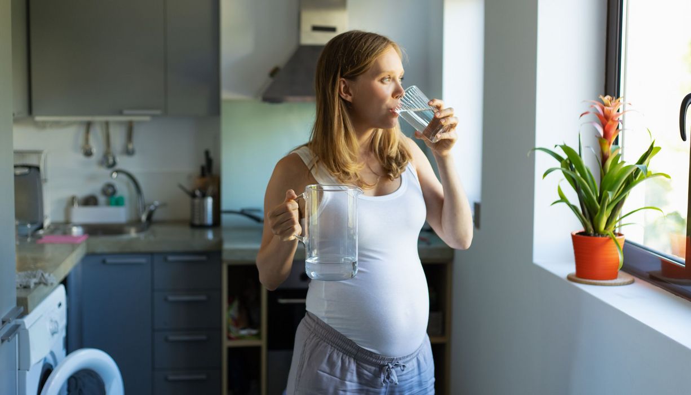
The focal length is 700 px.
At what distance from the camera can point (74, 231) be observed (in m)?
3.25

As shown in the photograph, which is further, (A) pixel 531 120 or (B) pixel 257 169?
(B) pixel 257 169

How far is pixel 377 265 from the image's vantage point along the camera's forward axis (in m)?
1.45

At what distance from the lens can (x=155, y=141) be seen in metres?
3.66

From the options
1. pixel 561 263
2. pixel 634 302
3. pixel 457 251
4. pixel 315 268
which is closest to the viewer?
pixel 315 268

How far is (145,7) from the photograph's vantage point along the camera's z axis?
3312 millimetres

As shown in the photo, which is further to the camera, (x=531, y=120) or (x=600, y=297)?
(x=531, y=120)

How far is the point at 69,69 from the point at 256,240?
4.08 ft

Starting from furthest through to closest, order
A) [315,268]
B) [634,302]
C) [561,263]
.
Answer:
[561,263] > [634,302] > [315,268]

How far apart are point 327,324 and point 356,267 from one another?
0.29 metres

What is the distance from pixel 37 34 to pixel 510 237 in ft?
7.93

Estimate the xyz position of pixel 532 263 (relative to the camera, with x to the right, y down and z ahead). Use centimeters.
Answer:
(53, 19, 197)

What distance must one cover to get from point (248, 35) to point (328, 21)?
39cm

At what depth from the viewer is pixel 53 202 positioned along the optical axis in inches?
141

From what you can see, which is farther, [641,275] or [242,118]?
[242,118]

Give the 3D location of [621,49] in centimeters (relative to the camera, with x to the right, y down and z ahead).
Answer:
(74, -40, 187)

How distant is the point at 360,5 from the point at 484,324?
1621mm

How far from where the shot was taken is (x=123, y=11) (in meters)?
3.31

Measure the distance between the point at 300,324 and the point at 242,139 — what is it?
6.34 ft

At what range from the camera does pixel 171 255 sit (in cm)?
302

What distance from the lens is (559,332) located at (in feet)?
5.85

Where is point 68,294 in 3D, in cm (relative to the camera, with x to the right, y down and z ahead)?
(-114, 40, 288)

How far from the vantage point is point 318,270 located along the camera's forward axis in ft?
3.99
